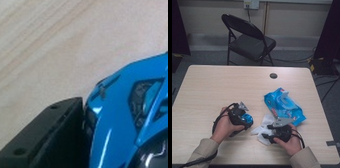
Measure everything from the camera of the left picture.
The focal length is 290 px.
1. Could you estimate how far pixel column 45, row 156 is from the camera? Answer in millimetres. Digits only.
70
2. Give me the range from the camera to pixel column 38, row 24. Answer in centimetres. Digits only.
13.8
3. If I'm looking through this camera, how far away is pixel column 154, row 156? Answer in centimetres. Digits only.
7.4
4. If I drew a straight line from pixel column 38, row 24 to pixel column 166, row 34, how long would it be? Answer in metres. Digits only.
0.057
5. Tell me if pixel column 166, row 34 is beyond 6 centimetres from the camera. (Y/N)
Y
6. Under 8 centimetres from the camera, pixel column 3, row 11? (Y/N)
N
